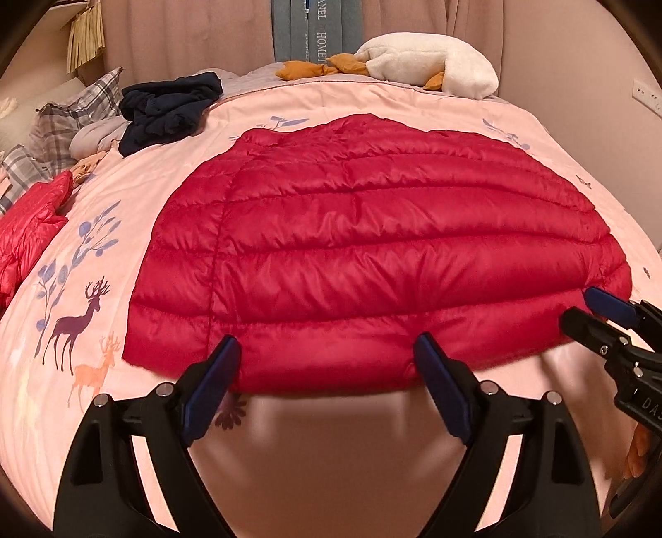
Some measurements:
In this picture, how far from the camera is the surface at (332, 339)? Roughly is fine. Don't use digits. eleven centimetres
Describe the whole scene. A red quilted puffer garment is spread out on a bed with a pale pink, deer-printed cover. A white and orange plush toy lies at the far end, and dark clothing, plaid fabric and another red puffy item are on the left. Black gripper jaws with dark blue tips reach in from the bottom, and another gripper is at the right.
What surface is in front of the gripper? It is a bed with a pale pink cover printed with deer and leafy branches.
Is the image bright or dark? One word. Bright
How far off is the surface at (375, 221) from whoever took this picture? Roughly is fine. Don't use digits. twelve centimetres
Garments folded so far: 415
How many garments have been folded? 415 garments
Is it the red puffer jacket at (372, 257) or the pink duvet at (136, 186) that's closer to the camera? the red puffer jacket
